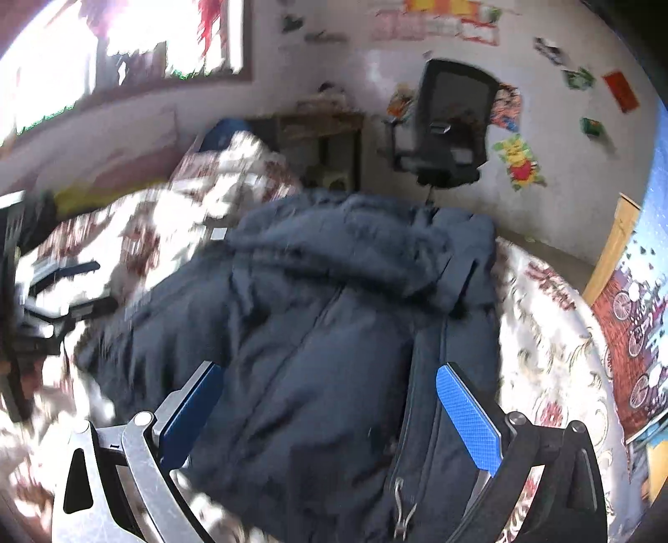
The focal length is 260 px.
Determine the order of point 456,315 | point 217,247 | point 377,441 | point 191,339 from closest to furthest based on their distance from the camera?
point 377,441
point 191,339
point 456,315
point 217,247

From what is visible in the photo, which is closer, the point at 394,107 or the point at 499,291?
the point at 499,291

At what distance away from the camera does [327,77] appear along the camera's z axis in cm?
150.7

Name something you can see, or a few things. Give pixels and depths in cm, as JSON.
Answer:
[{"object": "jacket", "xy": [334, 313], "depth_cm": 32.7}, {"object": "hood", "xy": [347, 238], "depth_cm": 32.9}]

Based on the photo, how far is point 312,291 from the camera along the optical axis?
350mm

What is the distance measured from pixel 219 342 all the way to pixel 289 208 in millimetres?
302

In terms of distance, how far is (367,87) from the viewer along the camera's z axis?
4.798 feet

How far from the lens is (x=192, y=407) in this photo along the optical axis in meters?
0.08

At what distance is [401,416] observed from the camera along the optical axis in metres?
0.22

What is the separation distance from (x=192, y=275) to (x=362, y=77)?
1.96 meters

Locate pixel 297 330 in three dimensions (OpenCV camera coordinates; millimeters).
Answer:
(-39, 49, 310)

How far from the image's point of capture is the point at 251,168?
71.4 centimetres

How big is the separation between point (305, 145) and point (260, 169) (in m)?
1.23

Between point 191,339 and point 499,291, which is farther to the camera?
point 499,291

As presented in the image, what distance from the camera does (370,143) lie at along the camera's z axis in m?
1.75

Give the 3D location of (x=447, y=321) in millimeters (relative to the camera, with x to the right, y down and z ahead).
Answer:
(152, 40, 304)

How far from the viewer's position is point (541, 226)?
1.42 meters

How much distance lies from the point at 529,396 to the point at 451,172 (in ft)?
3.25
